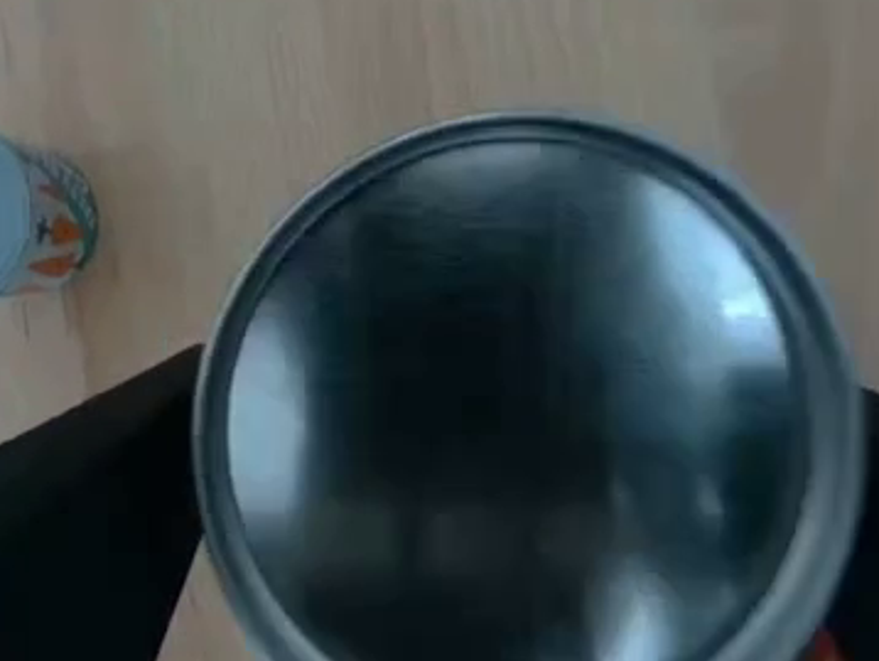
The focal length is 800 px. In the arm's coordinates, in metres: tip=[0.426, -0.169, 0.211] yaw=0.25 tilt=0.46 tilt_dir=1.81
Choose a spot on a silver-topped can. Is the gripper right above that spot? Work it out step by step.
Silver-topped can: at (526, 404)
Spot straight below the gripper: (501, 393)
Offset right in the image ≈ 0.000 m
Offset up in the image ≈ 0.000 m
Image right, in the arm's axes = (cos(yaw), sin(yaw)) = (cos(0.25), sin(0.25)) = (0.969, 0.247)
Image up, in the arm's axes = (-sin(yaw), cos(yaw)) = (-0.247, 0.969)
Move = offset right · image right + offset up · image up = 0.000 · (0.969, 0.247) + 0.000 · (-0.247, 0.969) = (0.000, 0.000) m
Goal = tip + move = (0.426, -0.169) + (0.000, 0.000) = (0.426, -0.169) m
Distance to move = √(0.000² + 0.000²) = 0.000 m
Lined up (within 0.02 m)? 0.000 < 0.02, so yes
